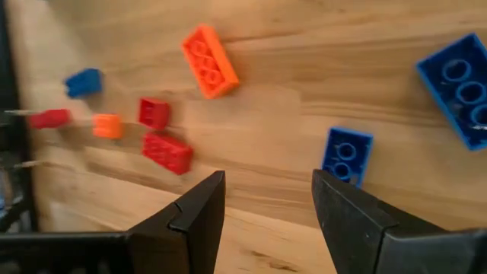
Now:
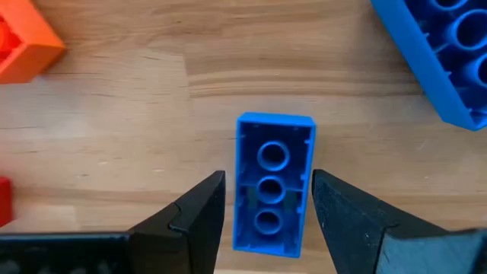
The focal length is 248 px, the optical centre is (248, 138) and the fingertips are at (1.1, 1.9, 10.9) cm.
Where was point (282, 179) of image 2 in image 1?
[349, 166]
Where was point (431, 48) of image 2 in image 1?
[442, 101]
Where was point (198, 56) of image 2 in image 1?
[308, 92]
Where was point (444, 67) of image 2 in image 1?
[451, 112]
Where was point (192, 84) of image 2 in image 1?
[302, 107]
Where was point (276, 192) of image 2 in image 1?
[344, 173]
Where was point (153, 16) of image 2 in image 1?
[286, 70]
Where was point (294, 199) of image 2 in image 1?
[353, 177]
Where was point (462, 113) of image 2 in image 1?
[464, 139]
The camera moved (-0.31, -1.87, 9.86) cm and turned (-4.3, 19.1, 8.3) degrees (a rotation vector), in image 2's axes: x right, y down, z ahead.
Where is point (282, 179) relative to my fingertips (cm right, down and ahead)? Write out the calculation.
Same point in image 1: (349, 166)
Lens distortion: small
Corrected for the turn = (349, 166) rotated by (4.3, -19.1, -8.3) degrees = (263, 138)
Disparity in y = 138 − 179 = -41 px
Pixels from centre = 138 − 138 = 0 px
Depth = (focal length × move down − pixels from centre × move ahead) / disparity = (248 × (-1.87) − 0 × 9.86) / (-41) = (-463.76 − 0) / (-41) = -463.76 / (-41) = 11.3 cm
Right of the camera = (x − centre x) × depth / focal length = (282 − 248) × 11.3 / 248 = 1.5 cm
Down from the camera = (y − centre y) × depth / focal length = (179 − 138) × 11.3 / 248 = 1.9 cm
From the fingertips = (right, down, depth) − fingertips = (1.5, 1.9, 11.3) − (1.1, 1.9, 10.9) = (0.4, 0.0, 0.4) cm
Would closing now pinch that exact spot? yes
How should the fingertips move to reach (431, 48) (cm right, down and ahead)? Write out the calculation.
Same point in image 1: (442, 101)
Lens distortion: small
Corrected for the turn = (442, 101) rotated by (4.3, -19.1, -8.3) degrees = (328, 71)
Disparity in x = 328 − 431 = -103 px
Pixels from centre = 328 − 248 = 80 px
Depth = (focal length × move right − pixels from centre × move ahead) / disparity = (248 × (-0.31) − 80 × 9.86) / (-103) = (-76.88 − 788.8) / (-103) = -865.68 / (-103) = 8.4 cm
Right of the camera = (x − centre x) × depth / focal length = (431 − 248) × 8.4 / 248 = 6.2 cm
Down from the camera = (y − centre y) × depth / focal length = (48 − 138) × 8.4 / 248 = -3.0 cm
From the fingertips = (right, down, depth) − fingertips = (6.2, -3.0, 8.4) − (1.1, 1.9, 10.9) = (5.1, -4.9, -2.5) cm
Would closing now pinch that exact spot? no
